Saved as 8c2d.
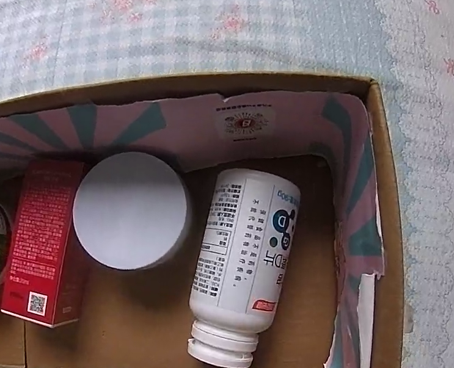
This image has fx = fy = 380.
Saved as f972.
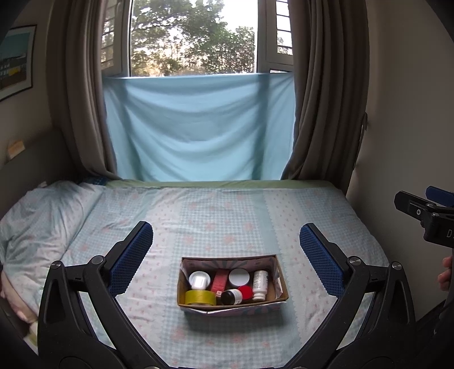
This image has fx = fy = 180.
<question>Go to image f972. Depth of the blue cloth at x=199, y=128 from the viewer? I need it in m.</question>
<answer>1.059 m</answer>
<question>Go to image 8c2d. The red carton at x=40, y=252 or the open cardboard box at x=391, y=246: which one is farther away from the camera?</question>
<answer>The red carton</answer>
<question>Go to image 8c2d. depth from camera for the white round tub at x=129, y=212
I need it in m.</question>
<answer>0.204 m</answer>
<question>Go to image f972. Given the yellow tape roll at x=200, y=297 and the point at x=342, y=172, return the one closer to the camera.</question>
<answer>The yellow tape roll at x=200, y=297</answer>
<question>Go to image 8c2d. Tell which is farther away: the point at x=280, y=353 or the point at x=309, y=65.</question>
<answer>The point at x=309, y=65</answer>
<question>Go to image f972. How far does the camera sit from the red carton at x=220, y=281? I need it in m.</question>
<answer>0.488 m</answer>
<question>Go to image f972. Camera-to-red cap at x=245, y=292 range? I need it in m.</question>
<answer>0.453 m</answer>
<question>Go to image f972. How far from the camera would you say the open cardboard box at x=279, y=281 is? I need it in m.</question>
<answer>0.444 m</answer>
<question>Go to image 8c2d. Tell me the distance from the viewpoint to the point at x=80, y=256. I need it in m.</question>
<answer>0.221 m</answer>
